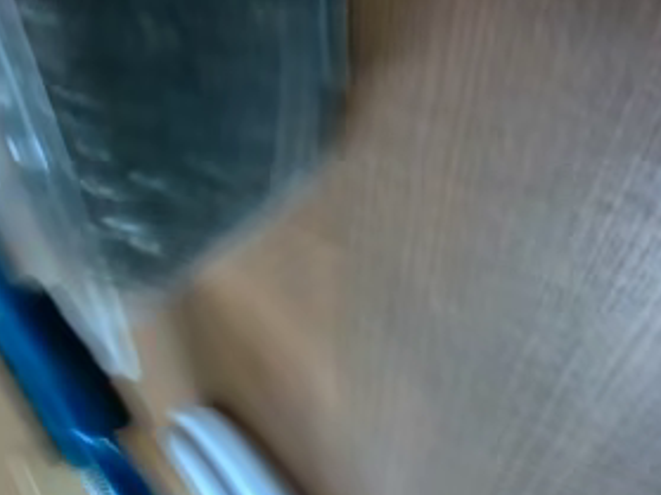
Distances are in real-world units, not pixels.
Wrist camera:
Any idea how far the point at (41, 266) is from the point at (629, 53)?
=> 8.7 cm
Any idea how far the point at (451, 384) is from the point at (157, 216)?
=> 8.3 cm
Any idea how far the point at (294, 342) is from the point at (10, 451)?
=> 59.4 cm
